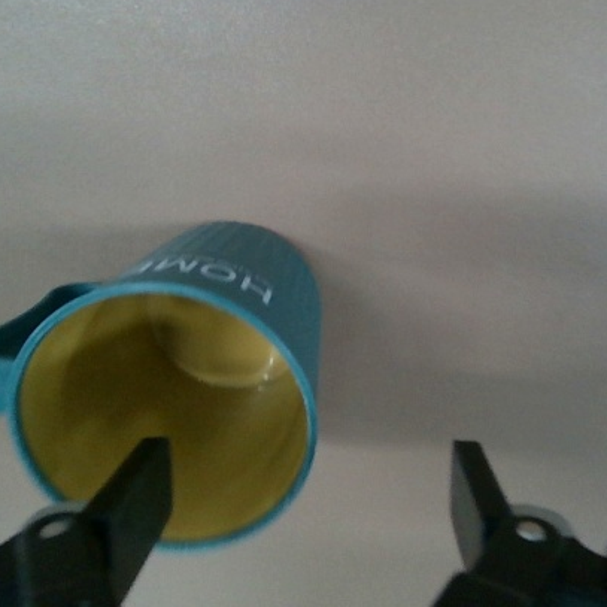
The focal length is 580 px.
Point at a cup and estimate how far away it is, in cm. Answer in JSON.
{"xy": [190, 349], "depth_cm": 25.1}
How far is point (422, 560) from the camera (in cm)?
28.2
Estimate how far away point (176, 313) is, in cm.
24.7
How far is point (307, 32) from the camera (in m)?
0.22
